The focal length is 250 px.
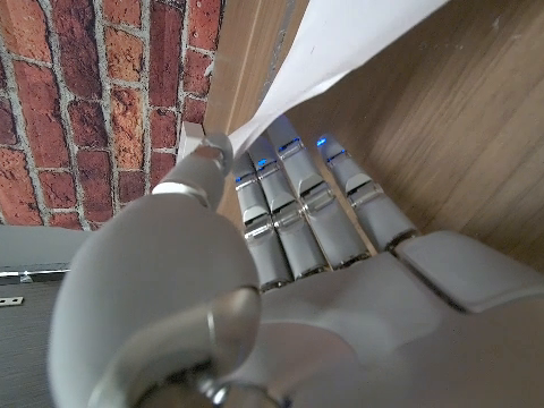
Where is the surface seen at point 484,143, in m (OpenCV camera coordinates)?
(0.112, -0.029, 0.129)

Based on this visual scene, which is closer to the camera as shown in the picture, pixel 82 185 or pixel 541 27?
pixel 541 27

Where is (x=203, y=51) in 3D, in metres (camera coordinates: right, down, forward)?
(-0.144, -0.295, 0.546)

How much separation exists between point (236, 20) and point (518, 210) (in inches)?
18.78

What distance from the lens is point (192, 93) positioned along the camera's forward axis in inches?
23.49

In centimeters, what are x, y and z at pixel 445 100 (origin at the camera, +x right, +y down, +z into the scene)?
(10.3, -5.6, 14.6)

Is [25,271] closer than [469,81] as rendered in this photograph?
No

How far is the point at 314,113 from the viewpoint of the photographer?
0.831 ft

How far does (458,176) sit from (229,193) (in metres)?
0.358

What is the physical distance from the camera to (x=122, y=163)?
0.618 m

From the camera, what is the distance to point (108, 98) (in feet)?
1.766

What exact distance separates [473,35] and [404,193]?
8.6 centimetres

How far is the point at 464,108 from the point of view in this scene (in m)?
0.138

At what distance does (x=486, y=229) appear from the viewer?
12.7 cm

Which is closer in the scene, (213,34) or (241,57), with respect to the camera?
(241,57)

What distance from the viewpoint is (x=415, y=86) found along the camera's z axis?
0.536ft

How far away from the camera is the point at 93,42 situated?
1.566ft

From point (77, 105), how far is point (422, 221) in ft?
2.093

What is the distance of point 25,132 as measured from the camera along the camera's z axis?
51.4 centimetres

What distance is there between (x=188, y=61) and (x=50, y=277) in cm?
150.9

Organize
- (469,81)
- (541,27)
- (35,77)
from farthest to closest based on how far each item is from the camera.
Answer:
(35,77) > (469,81) > (541,27)

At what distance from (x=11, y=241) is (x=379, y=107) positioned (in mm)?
1791

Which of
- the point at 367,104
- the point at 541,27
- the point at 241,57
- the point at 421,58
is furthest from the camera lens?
the point at 241,57
